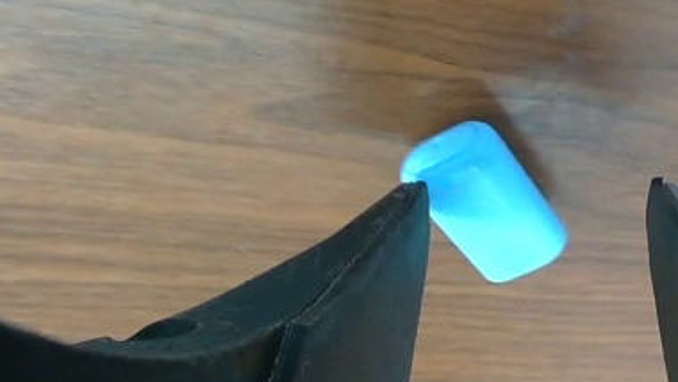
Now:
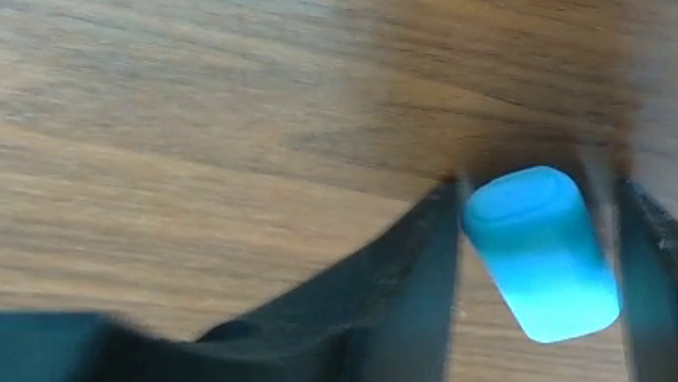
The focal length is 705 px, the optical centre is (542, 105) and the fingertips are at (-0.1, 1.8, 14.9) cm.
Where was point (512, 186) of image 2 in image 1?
[441, 139]
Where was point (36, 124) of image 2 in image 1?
[20, 109]
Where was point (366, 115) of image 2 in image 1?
[320, 82]
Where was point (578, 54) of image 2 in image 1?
[501, 14]
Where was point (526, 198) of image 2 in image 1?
[449, 148]
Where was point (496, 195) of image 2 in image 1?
[427, 148]
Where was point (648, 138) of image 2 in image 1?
[572, 89]
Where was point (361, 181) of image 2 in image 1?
[319, 145]
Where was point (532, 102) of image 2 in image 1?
[466, 61]
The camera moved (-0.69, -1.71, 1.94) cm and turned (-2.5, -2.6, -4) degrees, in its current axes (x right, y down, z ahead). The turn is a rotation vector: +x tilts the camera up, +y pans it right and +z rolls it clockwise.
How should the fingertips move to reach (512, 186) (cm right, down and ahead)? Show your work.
In image 1: (441, 139)
Lens distortion: small
With the camera's turn undone = (441, 139) rotated by (2.5, 2.6, 4) degrees = (472, 102)
Parallax in y = 102 − 186 = -84 px
Pixels from centre = 102 − 105 = -3 px
Depth = (focal length × move down − pixels from centre × move ahead) / parallax = (705 × (-1.71) − (-3) × 1.94) / (-84) = (-1205.55 − (-5.82)) / (-84) = -1199.73 / (-84) = 14.3 cm
Right of the camera = (x − centre x) × depth / focal length = (512 − 542) × 14.3 / 705 = -0.6 cm
Down from the camera = (y − centre y) × depth / focal length = (186 − 105) × 14.3 / 705 = 1.6 cm
From the fingertips = (right, down, depth) − fingertips = (-0.6, 1.6, 14.3) − (-0.1, 1.8, 14.9) = (-0.5, -0.2, -0.6) cm
If I closed now, would that point be between the fingertips? yes
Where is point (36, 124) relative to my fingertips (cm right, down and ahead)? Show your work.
In image 1: (20, 109)
Lens distortion: small
With the camera's turn undone = (20, 109) rotated by (2.5, 2.6, 4) degrees = (69, 44)
Parallax in y = 44 − 124 = -80 px
Pixels from centre = 44 − 105 = -61 px
Depth = (focal length × move down − pixels from centre × move ahead) / parallax = (705 × (-1.71) − (-61) × 1.94) / (-80) = (-1205.55 − (-118.34)) / (-80) = -1087.21 / (-80) = 13.6 cm
Right of the camera = (x − centre x) × depth / focal length = (36 − 542) × 13.6 / 705 = -9.8 cm
Down from the camera = (y − centre y) × depth / focal length = (124 − 105) × 13.6 / 705 = 0.4 cm
From the fingertips = (right, down, depth) − fingertips = (-9.8, 0.4, 13.6) − (-0.1, 1.8, 14.9) = (-9.7, -1.4, -1.3) cm
If I closed now, would that point be between the fingertips? no
